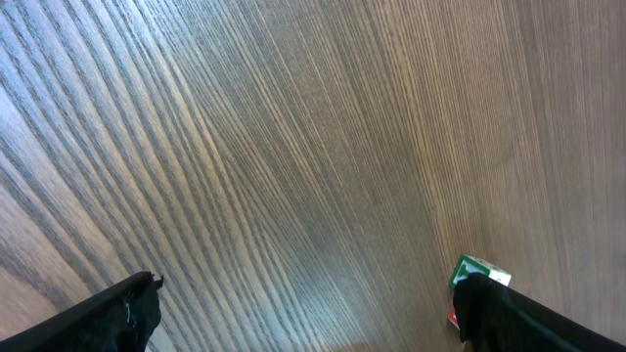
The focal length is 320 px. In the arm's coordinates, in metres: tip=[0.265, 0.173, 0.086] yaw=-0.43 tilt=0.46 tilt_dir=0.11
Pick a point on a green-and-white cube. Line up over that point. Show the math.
Green-and-white cube: at (470, 264)
Spot straight below the gripper: (244, 198)
Error right in the picture ≈ 0.186 m
Error up in the picture ≈ -0.077 m
Picture right, in the arm's axes = (cos(yaw), sin(yaw)) = (cos(-0.43), sin(-0.43)) = (0.909, -0.417)
Picture up, in the arm's axes = (-sin(yaw), cos(yaw)) = (0.417, 0.909)
Move = error right × picture right + error up × picture up = 0.186 × (0.909, -0.417) + (-0.077) × (0.417, 0.909) = (0.137, -0.148) m
Target = tip + move = (0.265, 0.173) + (0.137, -0.148) = (0.402, 0.025) m
Distance to move = √(0.137² + (-0.148)²) = 0.202 m
Already lined up (within 0.02 m)? 0.202 ≥ 0.02, so no
